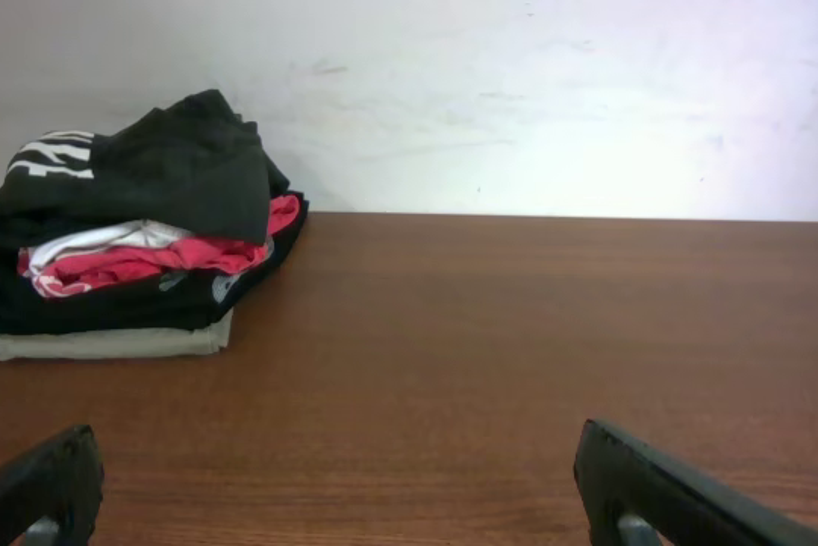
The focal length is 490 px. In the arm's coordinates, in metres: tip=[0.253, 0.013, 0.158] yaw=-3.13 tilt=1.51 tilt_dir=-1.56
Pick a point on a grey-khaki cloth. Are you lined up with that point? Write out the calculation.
Grey-khaki cloth: at (37, 342)
Going straight down, the gripper lands: below the image
Offset right in the image ≈ -0.234 m
Offset up in the image ≈ 0.238 m
Image right, in the arm's axes = (cos(yaw), sin(yaw)) = (cos(-3.13), sin(-3.13)) = (-1.000, -0.012)
Image up, in the arm's axes = (-sin(yaw), cos(yaw)) = (0.012, -1.000)
Move = offset right × image right + offset up × image up = -0.234 × (-1.000, -0.012) + 0.238 × (0.012, -1.000) = (0.237, -0.235) m
New position = tip + move = (0.253, 0.013) + (0.237, -0.235) = (0.490, -0.222) m
Distance to move = √(0.237² + (-0.235)²) = 0.334 m
Lined up (within 0.02 m)? 0.334 ≥ 0.02, so no
